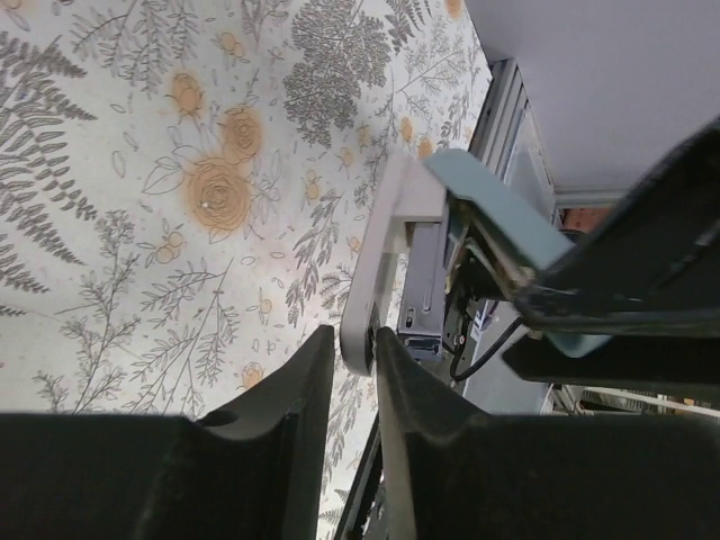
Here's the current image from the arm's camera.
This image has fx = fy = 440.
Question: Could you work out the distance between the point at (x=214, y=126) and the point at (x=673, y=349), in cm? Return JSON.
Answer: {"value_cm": 24}

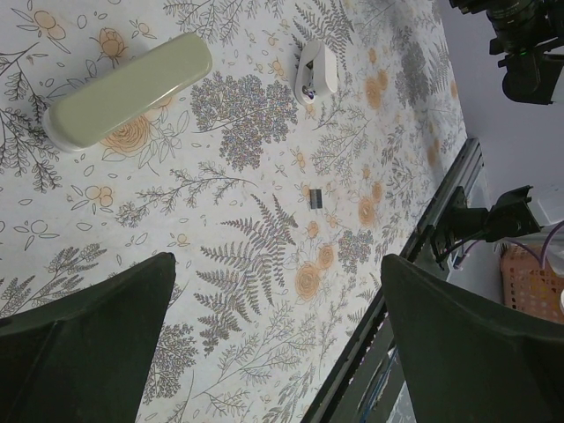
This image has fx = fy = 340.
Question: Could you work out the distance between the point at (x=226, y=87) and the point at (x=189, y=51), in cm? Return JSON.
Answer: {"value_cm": 9}

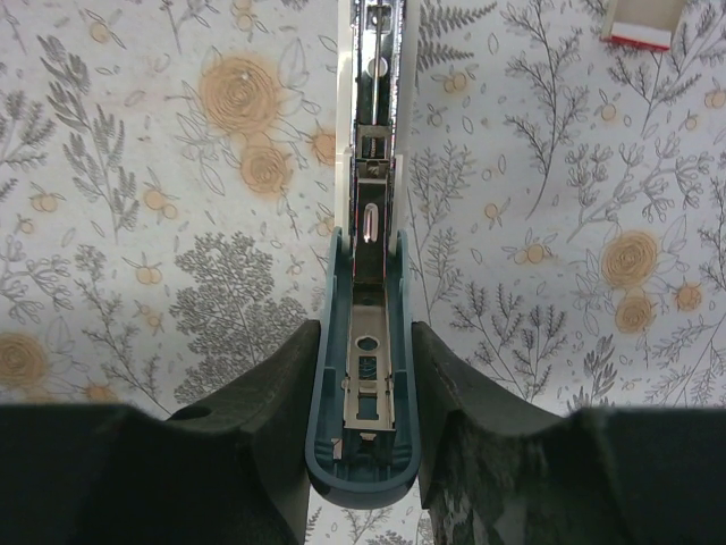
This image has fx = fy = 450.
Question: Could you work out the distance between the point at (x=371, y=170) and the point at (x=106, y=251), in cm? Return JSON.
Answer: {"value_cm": 19}

